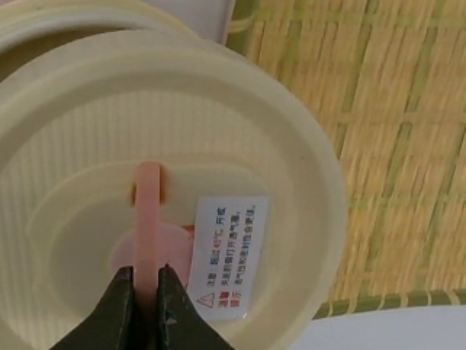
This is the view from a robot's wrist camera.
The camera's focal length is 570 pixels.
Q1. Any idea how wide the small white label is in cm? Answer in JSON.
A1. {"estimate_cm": 1.9}

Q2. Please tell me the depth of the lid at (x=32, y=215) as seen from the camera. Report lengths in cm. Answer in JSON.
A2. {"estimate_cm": 14.6}

